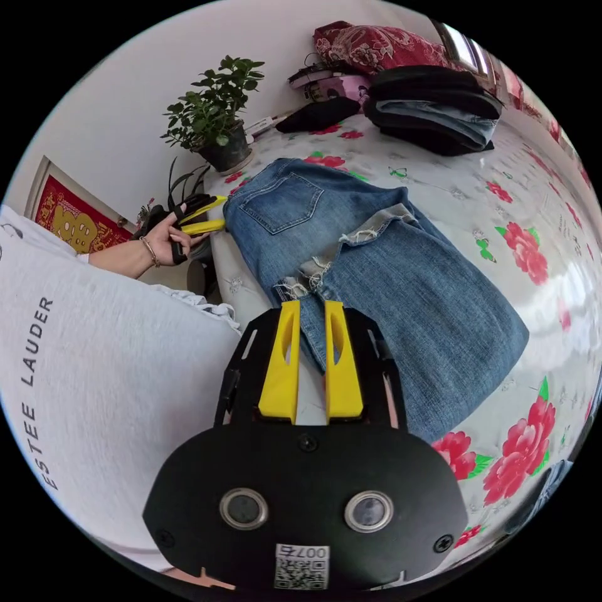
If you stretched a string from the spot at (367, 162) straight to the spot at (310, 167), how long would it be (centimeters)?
17.5 centimeters
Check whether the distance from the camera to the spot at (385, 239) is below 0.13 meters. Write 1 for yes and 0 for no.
0
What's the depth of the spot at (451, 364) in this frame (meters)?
0.167 meters
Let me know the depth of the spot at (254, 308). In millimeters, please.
300 millimeters
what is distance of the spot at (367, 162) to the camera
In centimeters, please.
35.2 centimeters
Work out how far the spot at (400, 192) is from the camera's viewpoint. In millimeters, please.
246 millimeters
